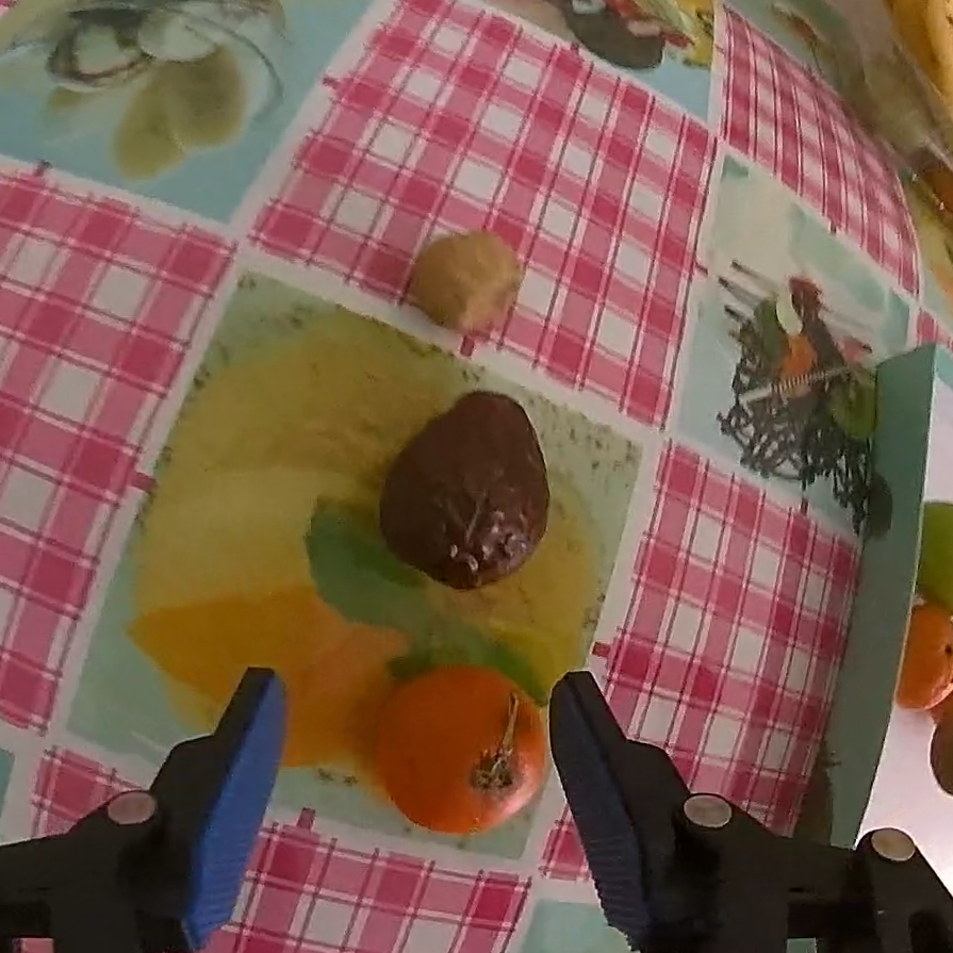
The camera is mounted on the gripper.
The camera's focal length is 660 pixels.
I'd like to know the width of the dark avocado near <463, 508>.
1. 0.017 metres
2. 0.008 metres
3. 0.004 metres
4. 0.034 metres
4.
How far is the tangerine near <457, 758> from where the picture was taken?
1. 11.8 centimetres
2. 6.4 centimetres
1.
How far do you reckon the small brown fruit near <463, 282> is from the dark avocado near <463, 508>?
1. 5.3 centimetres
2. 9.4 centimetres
1.
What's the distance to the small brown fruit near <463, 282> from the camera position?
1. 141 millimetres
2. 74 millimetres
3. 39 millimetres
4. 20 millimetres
1.
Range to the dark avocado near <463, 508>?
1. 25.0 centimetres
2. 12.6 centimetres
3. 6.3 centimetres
2.
